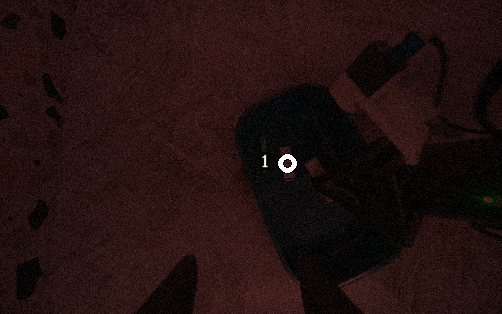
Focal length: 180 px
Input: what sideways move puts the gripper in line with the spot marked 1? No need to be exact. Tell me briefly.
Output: Estimate: 0.06 m right.
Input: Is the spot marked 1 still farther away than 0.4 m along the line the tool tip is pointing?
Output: no
